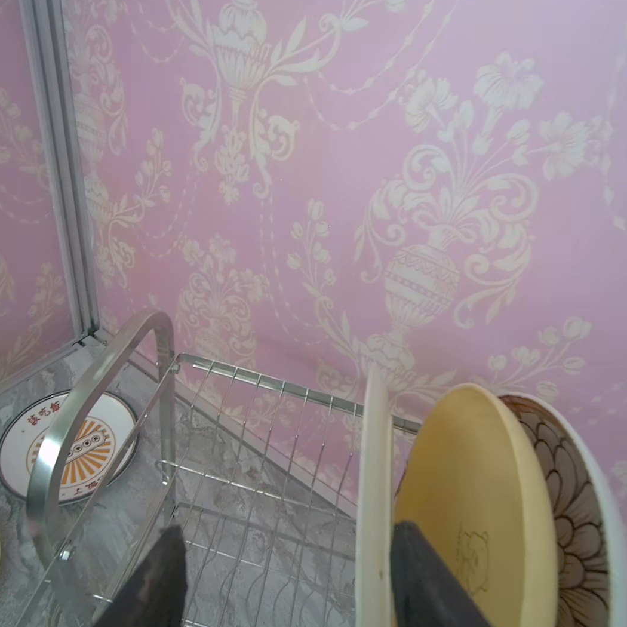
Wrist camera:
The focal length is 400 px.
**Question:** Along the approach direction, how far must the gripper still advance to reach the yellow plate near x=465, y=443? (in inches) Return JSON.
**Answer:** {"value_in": 5.8}

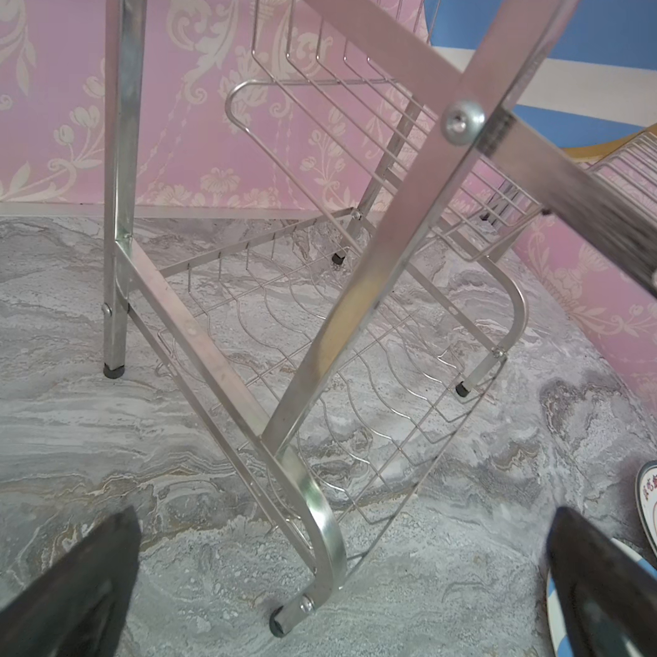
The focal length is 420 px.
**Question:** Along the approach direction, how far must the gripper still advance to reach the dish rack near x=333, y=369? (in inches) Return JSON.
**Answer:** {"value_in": 3.0}

